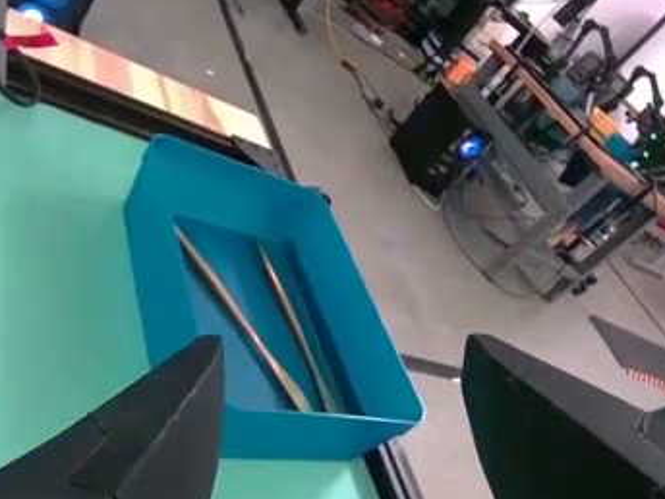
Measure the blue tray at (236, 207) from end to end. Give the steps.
Actual span ~ 27.3 cm
Edge pixels: (170, 137), (321, 457)
Apparent span = sqrt((321 - 170)**2 + (457 - 137)**2) = 354 px
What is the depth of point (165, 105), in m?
0.69
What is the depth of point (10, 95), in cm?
49.0
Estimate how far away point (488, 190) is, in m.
3.78
